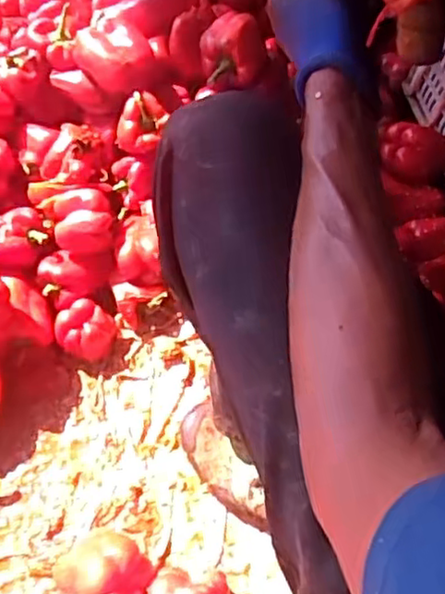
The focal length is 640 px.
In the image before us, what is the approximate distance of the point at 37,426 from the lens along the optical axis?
831 mm

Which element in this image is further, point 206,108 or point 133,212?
point 133,212

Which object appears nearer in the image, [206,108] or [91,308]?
[206,108]

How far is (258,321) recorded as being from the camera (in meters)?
0.396

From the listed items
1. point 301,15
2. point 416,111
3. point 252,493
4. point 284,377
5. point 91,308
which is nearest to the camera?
point 284,377

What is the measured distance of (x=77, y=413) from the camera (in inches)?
33.01

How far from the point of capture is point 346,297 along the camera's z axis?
1.110 ft

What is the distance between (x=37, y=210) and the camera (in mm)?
874

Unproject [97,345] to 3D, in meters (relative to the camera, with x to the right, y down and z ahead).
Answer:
(-0.157, 0.058, 0.847)

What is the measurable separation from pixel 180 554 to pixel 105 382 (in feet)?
0.733

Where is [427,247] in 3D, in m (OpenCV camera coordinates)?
(0.285, -0.069, 0.870)

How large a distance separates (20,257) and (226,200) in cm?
52.9

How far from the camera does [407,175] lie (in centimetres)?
94.7

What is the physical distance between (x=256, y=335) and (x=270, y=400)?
39 millimetres

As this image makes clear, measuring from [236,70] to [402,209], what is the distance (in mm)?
314

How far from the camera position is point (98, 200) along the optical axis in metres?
0.846

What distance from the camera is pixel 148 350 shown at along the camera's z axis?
0.880 meters

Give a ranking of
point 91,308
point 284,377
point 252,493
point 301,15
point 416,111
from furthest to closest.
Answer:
point 416,111
point 91,308
point 252,493
point 301,15
point 284,377

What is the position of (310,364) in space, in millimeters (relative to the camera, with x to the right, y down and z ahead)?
(45, 33, 327)

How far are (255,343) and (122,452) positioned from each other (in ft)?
1.507

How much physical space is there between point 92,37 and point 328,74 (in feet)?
1.759

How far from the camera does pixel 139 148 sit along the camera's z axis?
0.846m
